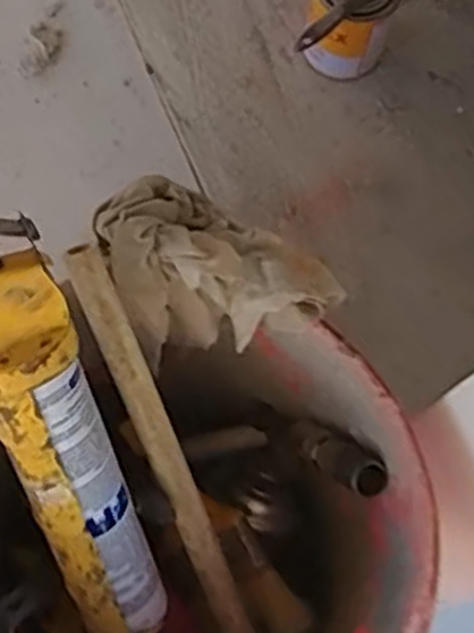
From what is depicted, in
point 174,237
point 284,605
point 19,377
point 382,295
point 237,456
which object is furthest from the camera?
point 382,295

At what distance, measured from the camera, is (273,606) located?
570 millimetres

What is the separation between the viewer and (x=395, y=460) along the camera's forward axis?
480 millimetres

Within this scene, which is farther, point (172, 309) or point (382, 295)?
point (382, 295)

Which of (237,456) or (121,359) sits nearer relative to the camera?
(121,359)

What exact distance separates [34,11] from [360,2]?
1.169 ft

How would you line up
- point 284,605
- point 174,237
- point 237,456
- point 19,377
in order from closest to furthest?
point 19,377 < point 174,237 < point 284,605 < point 237,456

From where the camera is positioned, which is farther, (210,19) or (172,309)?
(210,19)

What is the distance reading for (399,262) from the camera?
2.702 ft

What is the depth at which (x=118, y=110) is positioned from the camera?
861mm

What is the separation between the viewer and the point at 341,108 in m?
0.88

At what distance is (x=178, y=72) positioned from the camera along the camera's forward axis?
0.88 m

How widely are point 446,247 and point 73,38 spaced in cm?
44.5

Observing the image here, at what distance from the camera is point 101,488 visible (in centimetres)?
45.4

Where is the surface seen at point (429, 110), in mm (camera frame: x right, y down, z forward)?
(198, -213, 882)

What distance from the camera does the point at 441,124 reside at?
0.87 meters

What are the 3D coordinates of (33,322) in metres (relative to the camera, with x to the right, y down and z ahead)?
(-0.095, 0.003, 0.395)

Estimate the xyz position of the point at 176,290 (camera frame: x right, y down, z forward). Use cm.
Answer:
(-3.4, -1.4, 47.0)

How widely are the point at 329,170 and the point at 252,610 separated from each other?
1.450 ft

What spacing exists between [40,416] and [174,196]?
159 millimetres

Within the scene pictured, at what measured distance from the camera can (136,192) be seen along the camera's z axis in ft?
1.61

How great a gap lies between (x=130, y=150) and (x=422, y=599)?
554 millimetres

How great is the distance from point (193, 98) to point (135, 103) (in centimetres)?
6.0
